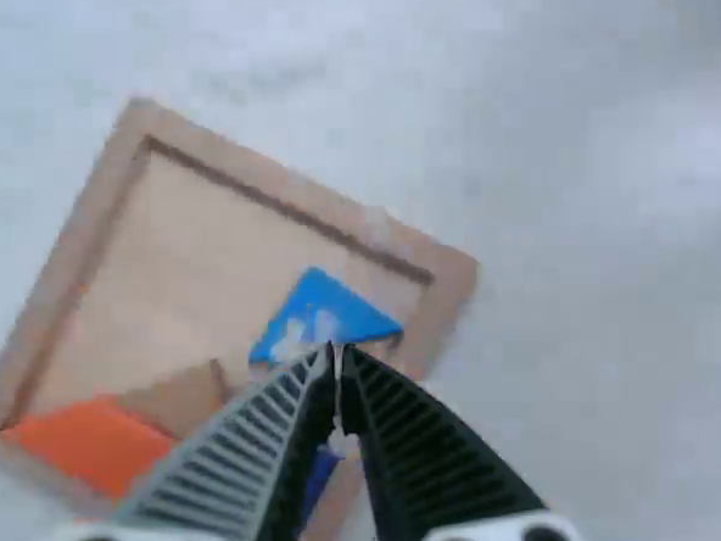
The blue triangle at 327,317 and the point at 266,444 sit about 0.077 metres from each other.
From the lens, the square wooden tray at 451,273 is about 0.165 metres away.
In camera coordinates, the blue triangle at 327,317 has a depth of 0.170 metres.
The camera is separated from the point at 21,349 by 0.181 metres.
